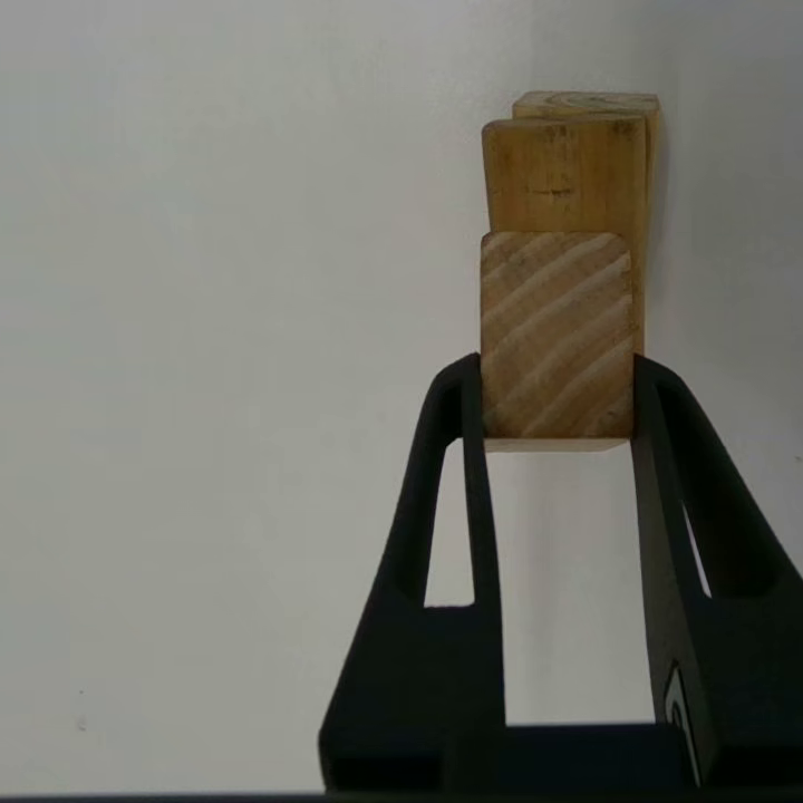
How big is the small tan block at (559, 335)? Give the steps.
True size ≈ 3.3 cm
Opposite edges: (559, 232), (559, 437)
Apparent size = 437 - 232 = 205 px
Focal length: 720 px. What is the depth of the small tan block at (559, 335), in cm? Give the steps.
Depth = focal length · true size / apparent size = 720 · 3.3 / 205 = 11.6 cm
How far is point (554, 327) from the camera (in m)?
0.117
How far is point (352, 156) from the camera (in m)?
0.177
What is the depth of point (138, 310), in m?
0.208
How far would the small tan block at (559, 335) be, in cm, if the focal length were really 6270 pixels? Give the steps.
Depth = focal length · true size / apparent size = 6270 · 3.3 / 205 = 100.9 cm
